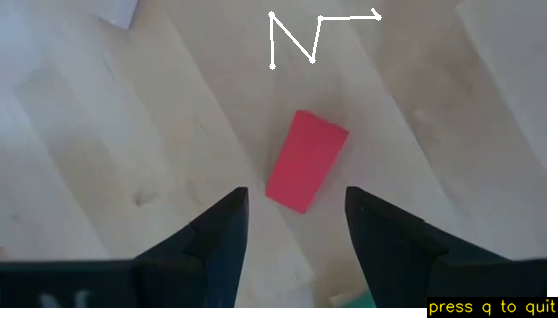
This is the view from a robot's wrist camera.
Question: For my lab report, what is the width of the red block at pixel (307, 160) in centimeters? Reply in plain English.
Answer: Measured across, the red block at pixel (307, 160) comes to 3.2 centimetres.

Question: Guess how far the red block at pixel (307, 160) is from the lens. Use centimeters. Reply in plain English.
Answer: Seen from the camera, the red block at pixel (307, 160) lies at a depth of 16.9 centimetres.

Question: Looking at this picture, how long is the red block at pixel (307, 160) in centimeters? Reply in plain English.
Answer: The true length of the red block at pixel (307, 160), not its pixel size, is 5.9 centimetres.

